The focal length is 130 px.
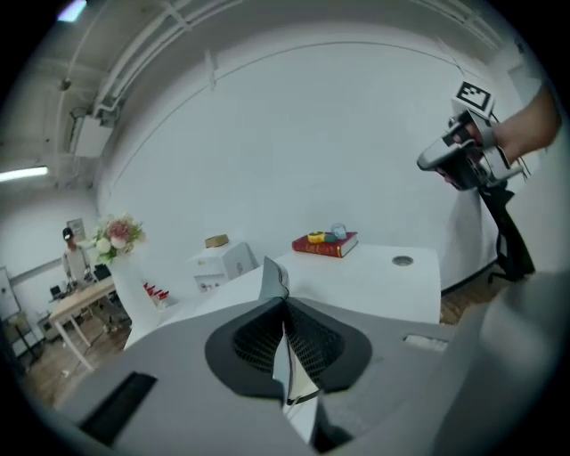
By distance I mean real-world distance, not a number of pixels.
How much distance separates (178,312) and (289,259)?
0.48m

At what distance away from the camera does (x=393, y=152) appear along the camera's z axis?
0.62 m

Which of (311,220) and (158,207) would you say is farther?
(158,207)

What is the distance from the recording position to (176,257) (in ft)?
3.72

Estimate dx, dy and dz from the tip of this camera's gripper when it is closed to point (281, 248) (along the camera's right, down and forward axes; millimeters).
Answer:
(-25, 75, 778)

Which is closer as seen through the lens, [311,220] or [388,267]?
[388,267]

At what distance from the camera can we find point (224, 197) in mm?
887

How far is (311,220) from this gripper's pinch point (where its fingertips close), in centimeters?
72.6

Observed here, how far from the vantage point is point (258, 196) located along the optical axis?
0.84 meters

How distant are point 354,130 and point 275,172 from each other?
54.2 cm

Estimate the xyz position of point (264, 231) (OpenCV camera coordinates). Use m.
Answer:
(-0.135, 0.010, 0.885)

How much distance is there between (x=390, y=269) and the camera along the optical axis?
328 millimetres

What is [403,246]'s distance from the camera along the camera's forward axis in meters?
0.72

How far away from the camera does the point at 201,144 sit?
832 millimetres

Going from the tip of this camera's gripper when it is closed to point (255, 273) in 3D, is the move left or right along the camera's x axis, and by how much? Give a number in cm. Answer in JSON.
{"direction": "left", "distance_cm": 13.0}

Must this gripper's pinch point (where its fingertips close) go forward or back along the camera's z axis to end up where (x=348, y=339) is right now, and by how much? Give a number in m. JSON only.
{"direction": "back", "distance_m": 0.062}

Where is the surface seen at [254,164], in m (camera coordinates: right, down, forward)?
(-0.192, -0.417, 0.799)

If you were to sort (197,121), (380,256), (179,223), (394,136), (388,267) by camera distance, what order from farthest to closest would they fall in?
(179,223)
(197,121)
(394,136)
(380,256)
(388,267)

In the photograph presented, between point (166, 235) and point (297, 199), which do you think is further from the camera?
point (166, 235)

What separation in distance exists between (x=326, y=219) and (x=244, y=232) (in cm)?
55.1

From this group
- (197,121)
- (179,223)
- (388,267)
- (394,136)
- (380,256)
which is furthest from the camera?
(179,223)

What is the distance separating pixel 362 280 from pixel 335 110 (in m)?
0.92

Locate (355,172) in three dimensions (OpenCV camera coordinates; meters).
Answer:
(0.415, -0.334, 0.698)

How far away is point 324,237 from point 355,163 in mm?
497

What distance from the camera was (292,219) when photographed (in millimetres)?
832

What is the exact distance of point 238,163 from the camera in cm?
81.6

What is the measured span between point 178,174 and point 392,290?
4.820 ft
